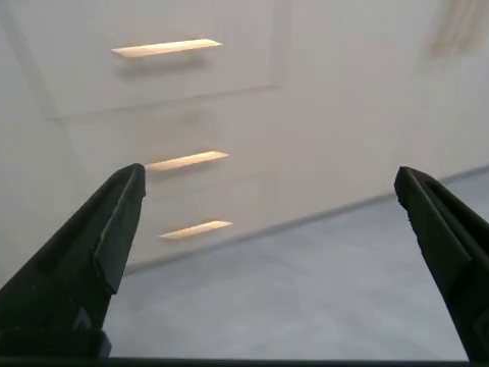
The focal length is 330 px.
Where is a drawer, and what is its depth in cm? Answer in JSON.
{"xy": [69, 31], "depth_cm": 44.5}
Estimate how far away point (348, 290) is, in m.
0.919
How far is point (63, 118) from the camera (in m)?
0.524
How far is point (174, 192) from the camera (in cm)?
70.5
